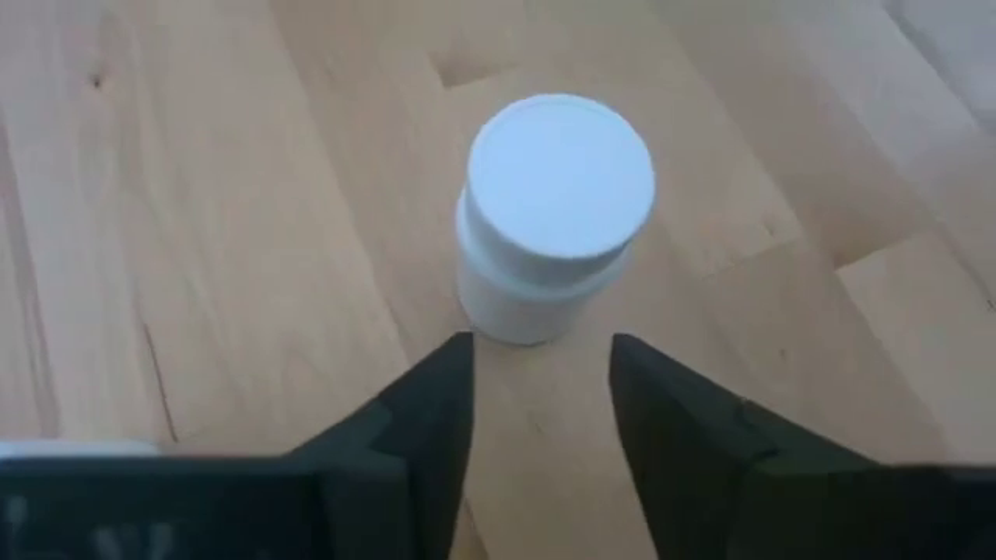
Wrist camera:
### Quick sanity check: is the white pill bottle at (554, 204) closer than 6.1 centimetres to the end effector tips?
Yes

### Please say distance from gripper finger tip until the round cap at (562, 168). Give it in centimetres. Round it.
4 centimetres

